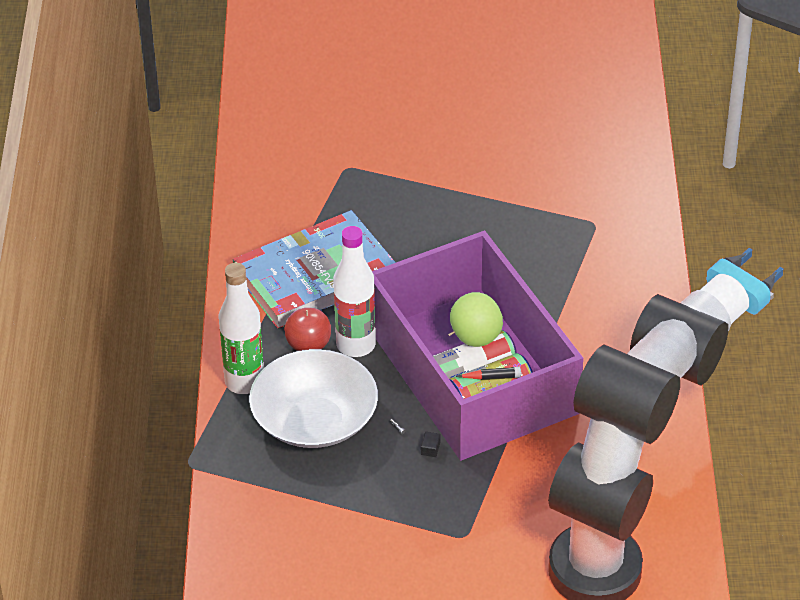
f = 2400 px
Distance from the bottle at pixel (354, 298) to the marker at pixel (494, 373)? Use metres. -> 0.24 m
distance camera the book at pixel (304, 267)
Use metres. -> 3.72 m
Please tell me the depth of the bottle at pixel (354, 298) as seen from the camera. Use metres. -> 3.54 m
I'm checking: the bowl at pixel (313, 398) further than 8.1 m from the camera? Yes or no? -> No
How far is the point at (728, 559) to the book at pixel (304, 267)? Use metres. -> 1.25 m
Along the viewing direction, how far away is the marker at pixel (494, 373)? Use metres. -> 3.49 m
